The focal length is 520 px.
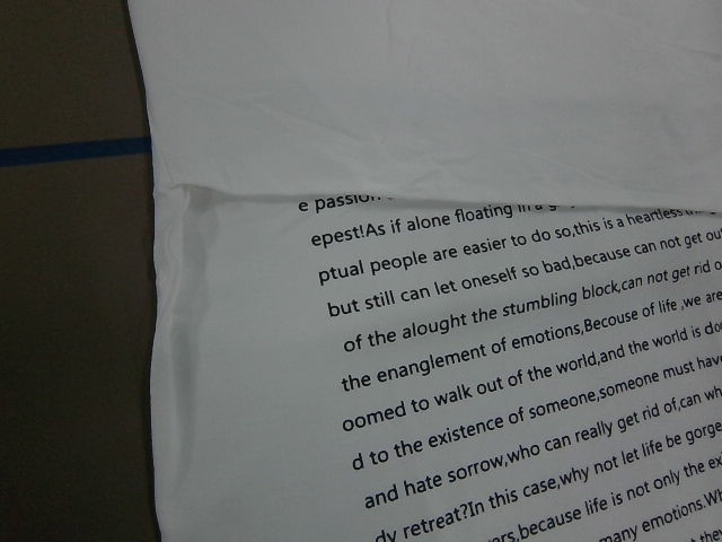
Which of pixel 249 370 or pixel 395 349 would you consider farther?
pixel 395 349

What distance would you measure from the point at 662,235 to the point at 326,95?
0.262 meters

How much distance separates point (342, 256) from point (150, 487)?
165 millimetres

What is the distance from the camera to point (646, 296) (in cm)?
37.4

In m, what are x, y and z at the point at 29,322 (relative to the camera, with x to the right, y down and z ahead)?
(-0.175, 0.025, 0.275)

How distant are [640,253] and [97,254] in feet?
1.166

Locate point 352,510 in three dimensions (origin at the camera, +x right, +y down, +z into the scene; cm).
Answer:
(-0.5, 13.5, 30.0)

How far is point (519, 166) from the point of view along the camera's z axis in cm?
36.5

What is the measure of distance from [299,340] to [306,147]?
12.0cm

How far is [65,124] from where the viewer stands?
0.296m

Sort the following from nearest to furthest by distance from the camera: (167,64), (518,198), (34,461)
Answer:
(34,461), (167,64), (518,198)

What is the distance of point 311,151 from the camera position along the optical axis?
329 millimetres

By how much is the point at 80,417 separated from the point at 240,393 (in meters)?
0.082

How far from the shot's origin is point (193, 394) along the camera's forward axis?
0.946 ft

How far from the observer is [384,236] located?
0.333 m

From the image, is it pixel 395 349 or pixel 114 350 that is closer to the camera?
pixel 114 350

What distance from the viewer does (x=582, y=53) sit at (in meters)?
0.396

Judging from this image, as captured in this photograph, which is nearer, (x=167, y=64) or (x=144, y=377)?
(x=144, y=377)

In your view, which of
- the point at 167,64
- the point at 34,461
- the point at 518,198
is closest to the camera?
the point at 34,461

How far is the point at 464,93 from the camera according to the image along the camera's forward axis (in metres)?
0.364

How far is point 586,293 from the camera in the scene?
360 mm

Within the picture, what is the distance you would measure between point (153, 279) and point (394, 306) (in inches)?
5.56

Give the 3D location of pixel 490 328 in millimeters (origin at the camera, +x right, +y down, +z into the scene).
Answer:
(83, 35, 340)
